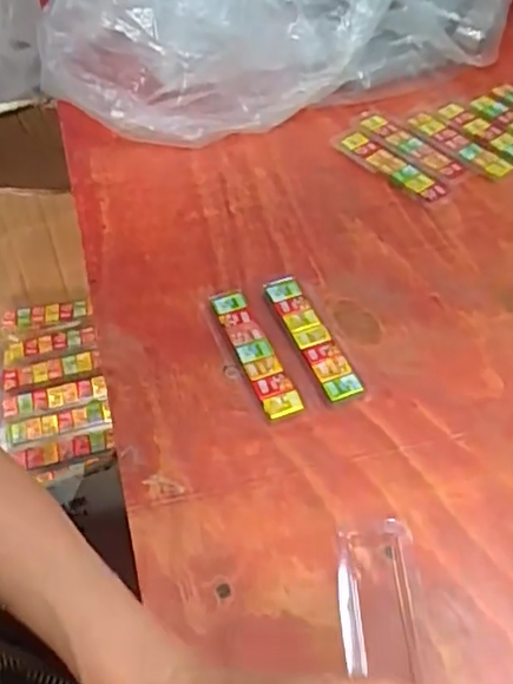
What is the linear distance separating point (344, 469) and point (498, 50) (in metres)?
0.546

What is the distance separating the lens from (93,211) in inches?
23.64

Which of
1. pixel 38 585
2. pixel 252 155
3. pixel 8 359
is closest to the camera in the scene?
pixel 38 585

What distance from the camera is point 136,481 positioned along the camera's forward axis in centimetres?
43.0

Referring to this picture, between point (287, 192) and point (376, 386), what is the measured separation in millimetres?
229

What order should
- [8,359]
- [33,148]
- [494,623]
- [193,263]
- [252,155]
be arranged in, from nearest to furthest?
1. [494,623]
2. [193,263]
3. [252,155]
4. [8,359]
5. [33,148]

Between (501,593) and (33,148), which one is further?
(33,148)

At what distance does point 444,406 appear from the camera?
1.556 feet

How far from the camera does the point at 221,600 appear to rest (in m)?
0.383

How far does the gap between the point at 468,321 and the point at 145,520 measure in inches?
11.23

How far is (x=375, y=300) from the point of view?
538mm

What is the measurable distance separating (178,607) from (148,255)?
301 mm

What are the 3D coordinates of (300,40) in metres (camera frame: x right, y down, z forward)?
(0.044, -0.307, 0.693)

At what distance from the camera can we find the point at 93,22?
0.658 metres

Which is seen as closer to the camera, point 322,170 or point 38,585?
point 38,585

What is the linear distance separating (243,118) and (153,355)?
0.313 metres

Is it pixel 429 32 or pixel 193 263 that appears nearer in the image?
pixel 193 263

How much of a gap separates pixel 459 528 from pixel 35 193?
0.559 metres

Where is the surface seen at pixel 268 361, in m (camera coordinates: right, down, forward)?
(0.008, 0.014, 0.485)

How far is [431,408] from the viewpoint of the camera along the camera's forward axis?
0.472 meters

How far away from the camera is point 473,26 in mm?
705

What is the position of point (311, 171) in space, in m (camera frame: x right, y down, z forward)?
(0.052, -0.160, 0.637)

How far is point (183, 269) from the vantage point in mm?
558
